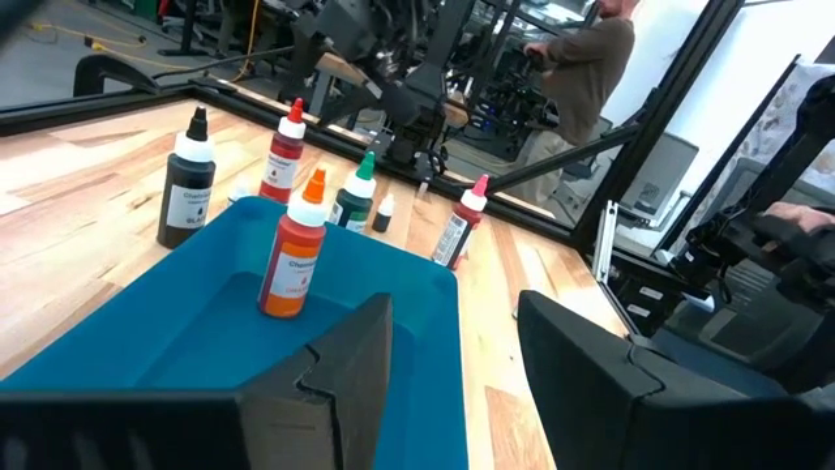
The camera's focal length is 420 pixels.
Question: In a horizontally flipped print of this photo, which half, left or right, should you tell a friend to check for the red bottle at [288, 139]?
Answer: Right

Question: Is it false that the red bottle at [288, 139] is closer to the camera than the orange-topped bottle at [300, 235]?
Answer: Yes

Question: Plotting raw top-origin pixel (x, y) centers on a standard y-up chart, which point sits nearer the chart's bottom, the orange-topped bottle at [300, 235] or the red bottle at [288, 139]?
Answer: The red bottle

